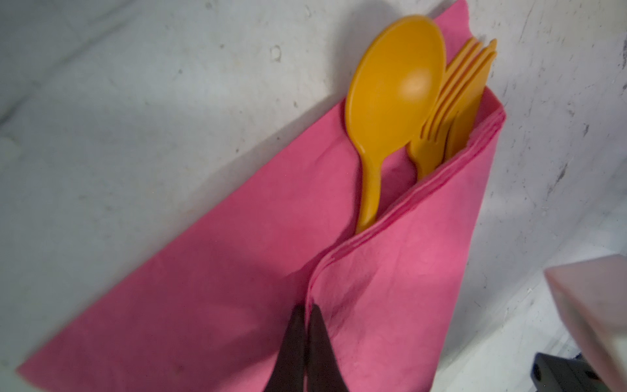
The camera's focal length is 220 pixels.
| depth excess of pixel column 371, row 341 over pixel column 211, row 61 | 1.9 in |
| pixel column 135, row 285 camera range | 2.7 in |
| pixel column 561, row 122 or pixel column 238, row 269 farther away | pixel column 561, row 122 |
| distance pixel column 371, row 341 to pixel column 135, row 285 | 4.2 in |
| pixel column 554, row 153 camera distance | 6.3 in |
